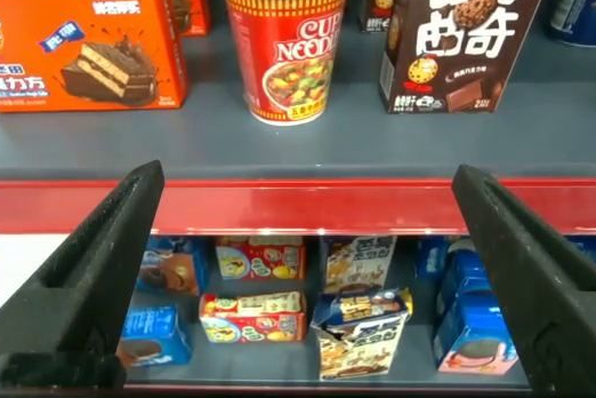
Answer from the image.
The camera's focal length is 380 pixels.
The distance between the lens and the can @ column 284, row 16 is 23 cm.
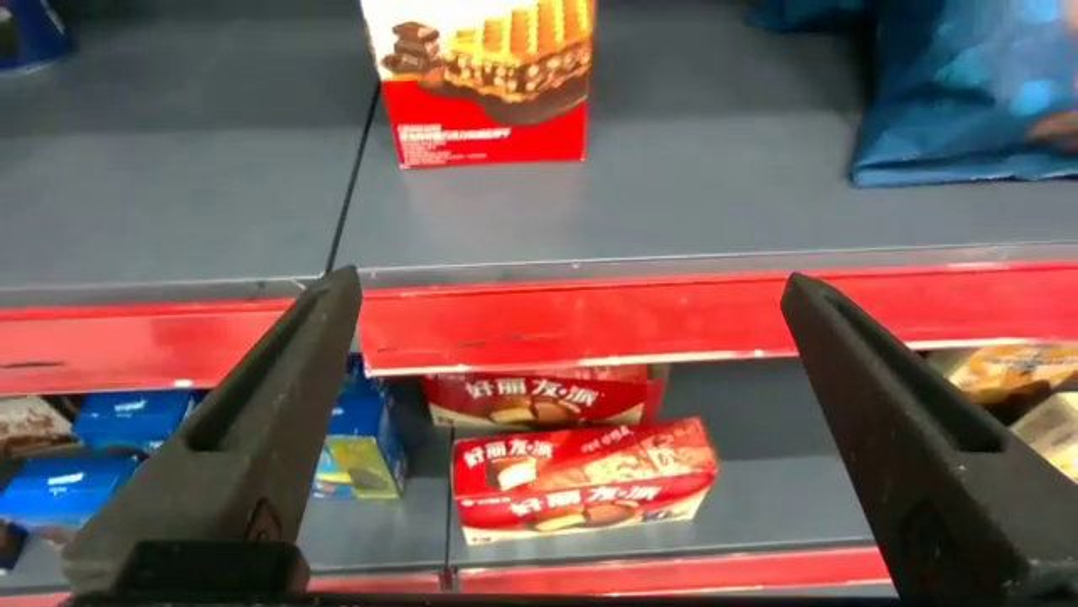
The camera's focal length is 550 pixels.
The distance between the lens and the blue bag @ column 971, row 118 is 25 cm.
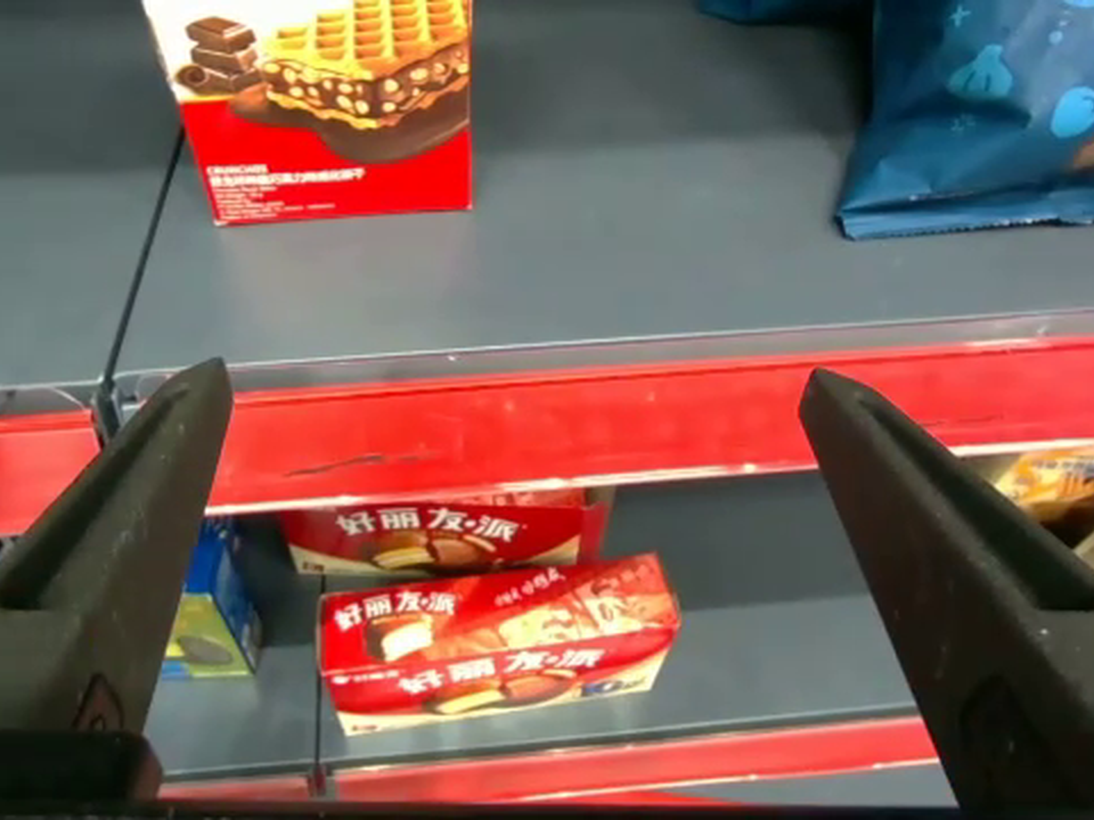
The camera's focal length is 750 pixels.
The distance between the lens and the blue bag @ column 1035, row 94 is 24 cm.
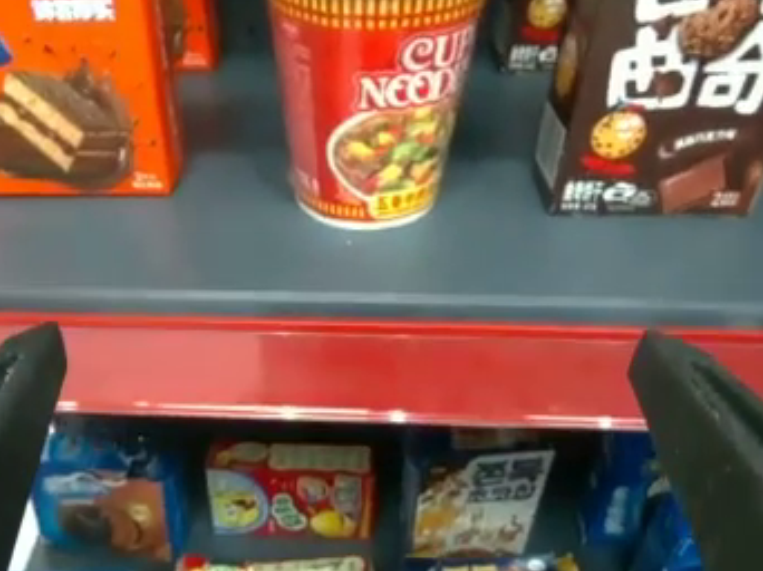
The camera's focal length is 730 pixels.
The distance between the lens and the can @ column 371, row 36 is 26 cm.
